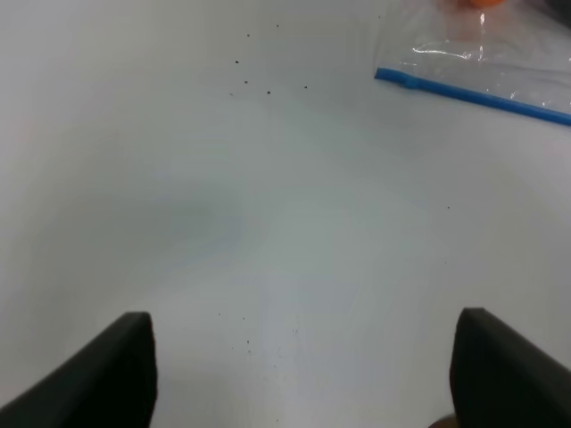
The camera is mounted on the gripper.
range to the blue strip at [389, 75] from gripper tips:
42cm
